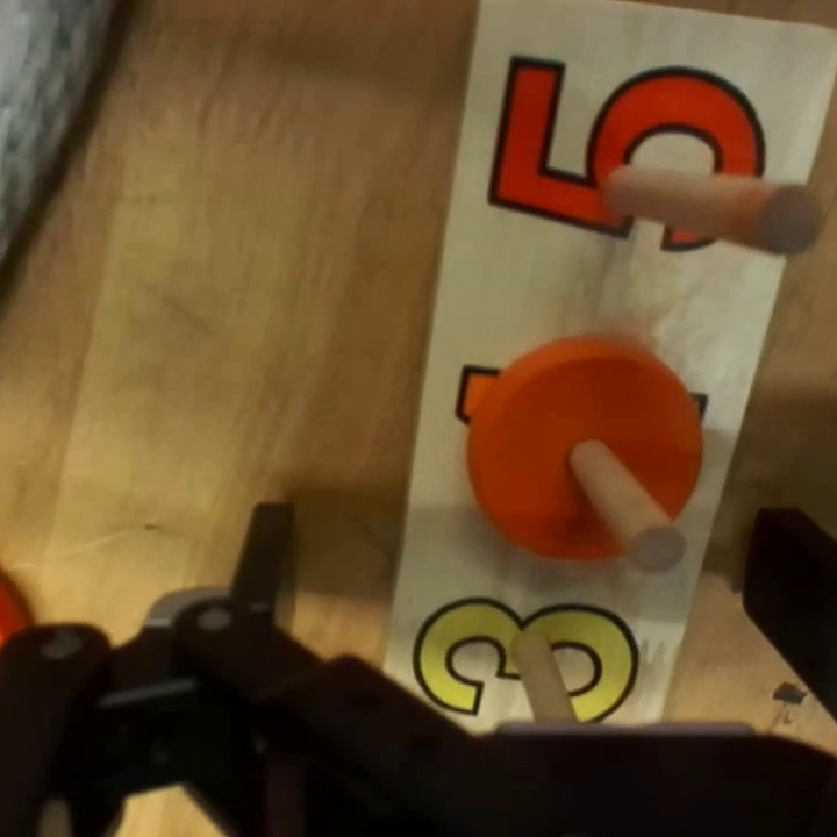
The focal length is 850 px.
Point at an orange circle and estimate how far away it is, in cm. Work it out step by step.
Pixel: (530, 448)
Opposite edges: (481, 507), (684, 387)
Span in pixels = √((684 - 481)² + (507 - 387)²) = 236 px
Physical span ≈ 3.7 cm
Distance from the camera = focal length × physical span / span in pixels = 850 × 3.7 / 236 = 13.3 cm
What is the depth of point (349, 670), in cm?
9.6
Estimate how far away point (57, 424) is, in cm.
15.7
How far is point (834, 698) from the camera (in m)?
0.133
